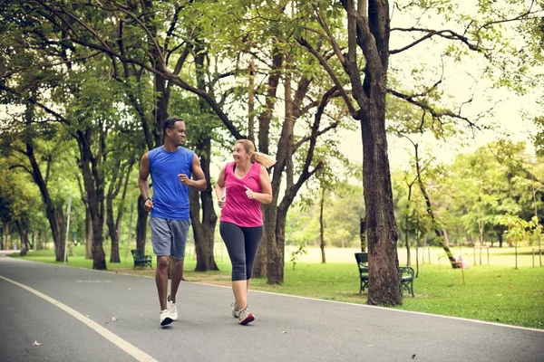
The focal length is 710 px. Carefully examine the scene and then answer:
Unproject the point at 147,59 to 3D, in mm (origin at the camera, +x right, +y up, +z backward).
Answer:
(-3836, 3752, -21953)

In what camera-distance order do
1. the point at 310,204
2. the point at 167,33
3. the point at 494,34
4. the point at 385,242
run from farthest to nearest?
the point at 310,204
the point at 167,33
the point at 494,34
the point at 385,242

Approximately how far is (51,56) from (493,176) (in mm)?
16558

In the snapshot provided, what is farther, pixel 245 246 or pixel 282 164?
pixel 282 164

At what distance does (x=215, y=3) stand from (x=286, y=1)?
63.6 inches

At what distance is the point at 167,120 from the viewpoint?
8.28m

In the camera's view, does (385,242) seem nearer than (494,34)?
Yes

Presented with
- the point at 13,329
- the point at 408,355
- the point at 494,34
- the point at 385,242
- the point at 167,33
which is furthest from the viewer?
the point at 167,33

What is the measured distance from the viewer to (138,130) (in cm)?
2686

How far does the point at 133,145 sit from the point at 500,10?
15430 millimetres

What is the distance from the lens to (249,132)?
21.8 metres

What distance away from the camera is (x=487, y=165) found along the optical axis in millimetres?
21328

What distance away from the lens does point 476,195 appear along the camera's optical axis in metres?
32.8

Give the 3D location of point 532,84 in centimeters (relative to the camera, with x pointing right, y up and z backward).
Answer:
(700, 259, -1916)

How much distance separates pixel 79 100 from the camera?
23.5 m

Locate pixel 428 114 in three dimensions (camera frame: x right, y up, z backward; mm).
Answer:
(5665, 2414, -25844)

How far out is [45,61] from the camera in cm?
2373

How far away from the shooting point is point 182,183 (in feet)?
26.7

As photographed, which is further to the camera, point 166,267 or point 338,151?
point 338,151

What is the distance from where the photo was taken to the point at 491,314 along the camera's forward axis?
33.1ft

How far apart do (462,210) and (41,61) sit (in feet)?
194

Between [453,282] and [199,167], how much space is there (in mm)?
13834

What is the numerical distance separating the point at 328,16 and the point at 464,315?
5.48 metres
